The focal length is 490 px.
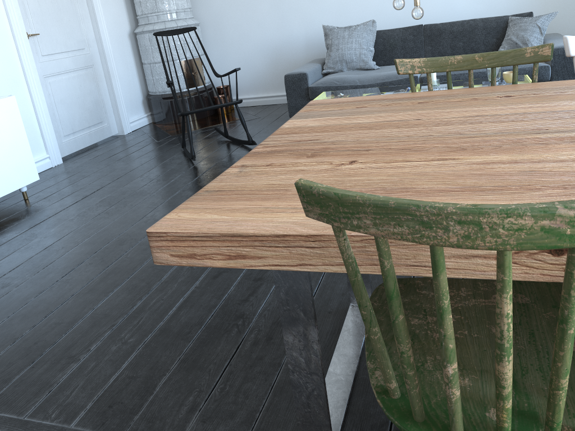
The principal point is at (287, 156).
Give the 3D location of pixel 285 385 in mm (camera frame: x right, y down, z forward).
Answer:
(-6, 659, 1424)

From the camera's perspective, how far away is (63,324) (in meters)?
1.89

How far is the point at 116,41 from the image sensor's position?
17.2ft

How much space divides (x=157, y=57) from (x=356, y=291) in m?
5.05

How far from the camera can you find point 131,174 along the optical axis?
3.76 m

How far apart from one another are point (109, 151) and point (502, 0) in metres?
3.99

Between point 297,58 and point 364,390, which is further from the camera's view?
point 297,58

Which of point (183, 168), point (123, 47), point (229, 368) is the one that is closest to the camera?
point (229, 368)

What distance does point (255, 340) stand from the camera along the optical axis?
64.4 inches

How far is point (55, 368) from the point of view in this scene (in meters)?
1.64

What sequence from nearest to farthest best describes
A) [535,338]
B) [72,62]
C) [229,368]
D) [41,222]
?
[535,338], [229,368], [41,222], [72,62]

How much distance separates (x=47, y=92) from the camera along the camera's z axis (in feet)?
14.5

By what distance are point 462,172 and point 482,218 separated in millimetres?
390

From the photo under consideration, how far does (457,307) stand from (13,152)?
10.7 feet

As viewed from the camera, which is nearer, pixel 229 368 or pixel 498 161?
pixel 498 161

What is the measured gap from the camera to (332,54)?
4697 mm

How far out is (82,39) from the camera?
485cm

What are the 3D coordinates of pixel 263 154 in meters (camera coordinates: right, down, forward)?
(-0.06, -0.01, 1.16)

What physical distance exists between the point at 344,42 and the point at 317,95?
67cm

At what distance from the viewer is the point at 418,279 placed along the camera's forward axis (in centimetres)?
105

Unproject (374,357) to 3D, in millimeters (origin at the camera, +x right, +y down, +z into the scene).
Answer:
(148, 343, 842)

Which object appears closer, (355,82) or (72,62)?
(355,82)

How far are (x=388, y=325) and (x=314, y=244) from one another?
32cm
